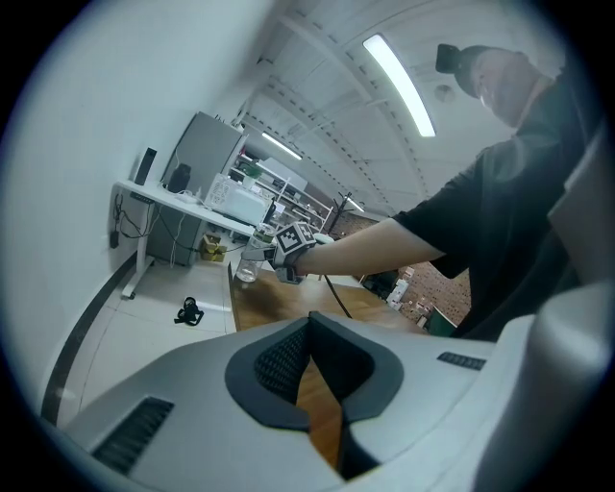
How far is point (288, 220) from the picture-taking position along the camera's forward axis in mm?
4706

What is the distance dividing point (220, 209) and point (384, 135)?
267.9cm

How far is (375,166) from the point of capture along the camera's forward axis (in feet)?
9.765

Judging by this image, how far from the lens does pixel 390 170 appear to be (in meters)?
2.794

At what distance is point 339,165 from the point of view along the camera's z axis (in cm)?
375.2

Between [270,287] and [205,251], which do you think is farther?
[205,251]

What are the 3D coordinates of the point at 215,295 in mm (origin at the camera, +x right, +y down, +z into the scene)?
(-911, 497, 1226)

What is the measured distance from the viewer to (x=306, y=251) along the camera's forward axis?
35.2 cm

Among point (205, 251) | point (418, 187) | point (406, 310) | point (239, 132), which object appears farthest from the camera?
point (406, 310)

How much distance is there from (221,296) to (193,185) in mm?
1095

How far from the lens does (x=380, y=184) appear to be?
3599 millimetres

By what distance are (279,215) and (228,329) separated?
2.932 metres

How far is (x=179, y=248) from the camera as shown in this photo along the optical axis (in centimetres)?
116.0

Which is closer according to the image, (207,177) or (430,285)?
(207,177)

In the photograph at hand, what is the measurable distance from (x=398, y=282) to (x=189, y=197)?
5056mm

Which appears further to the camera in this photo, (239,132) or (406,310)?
(406,310)

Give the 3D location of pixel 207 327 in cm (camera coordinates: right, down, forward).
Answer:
(-78.8, 63.8, 89.2)

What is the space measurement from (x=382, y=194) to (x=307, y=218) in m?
2.529

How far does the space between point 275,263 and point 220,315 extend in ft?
3.704

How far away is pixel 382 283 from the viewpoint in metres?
4.212

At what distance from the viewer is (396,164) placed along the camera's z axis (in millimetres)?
2491

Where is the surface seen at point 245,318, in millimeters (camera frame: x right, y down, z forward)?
(-139, 161, 281)

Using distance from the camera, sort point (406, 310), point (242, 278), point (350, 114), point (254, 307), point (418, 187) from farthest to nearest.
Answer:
point (406, 310) → point (418, 187) → point (350, 114) → point (242, 278) → point (254, 307)
